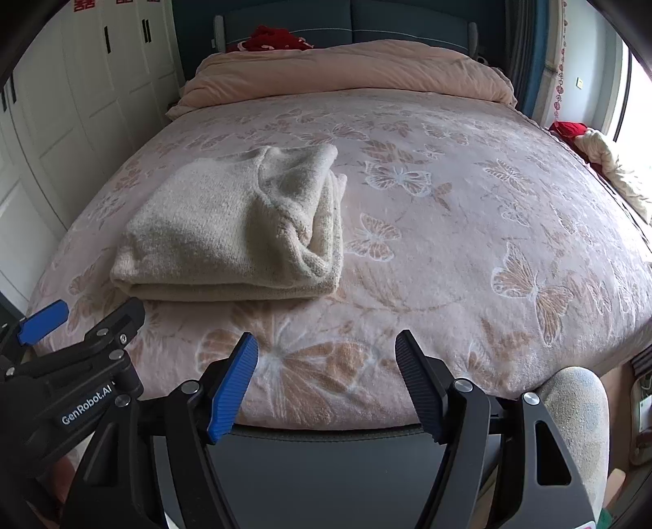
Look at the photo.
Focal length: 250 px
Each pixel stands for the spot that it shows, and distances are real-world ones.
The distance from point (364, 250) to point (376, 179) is 156 mm.
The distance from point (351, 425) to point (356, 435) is 11 mm.
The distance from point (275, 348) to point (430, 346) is 137 mm.
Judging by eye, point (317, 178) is 246 mm from the camera.
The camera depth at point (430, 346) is 206 mm.
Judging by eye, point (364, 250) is 273 mm from the camera.
